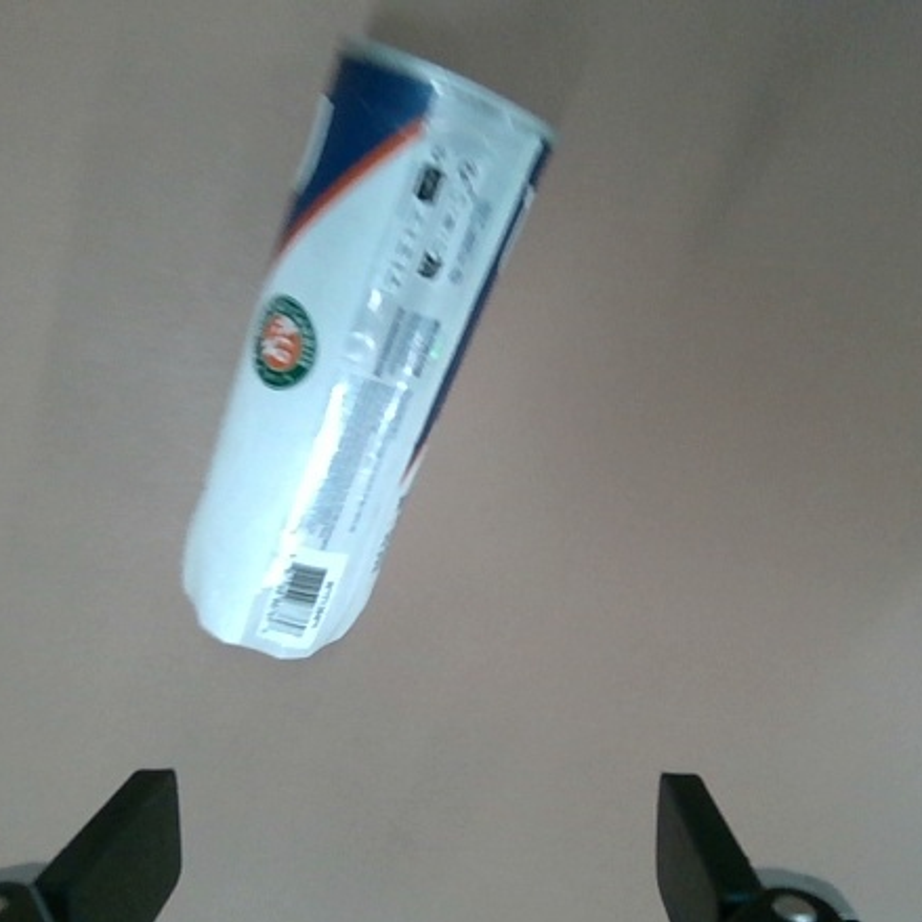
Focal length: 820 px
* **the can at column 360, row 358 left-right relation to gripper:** Left
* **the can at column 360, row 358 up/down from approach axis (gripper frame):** 10.2 centimetres up
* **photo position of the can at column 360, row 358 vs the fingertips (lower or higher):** Higher
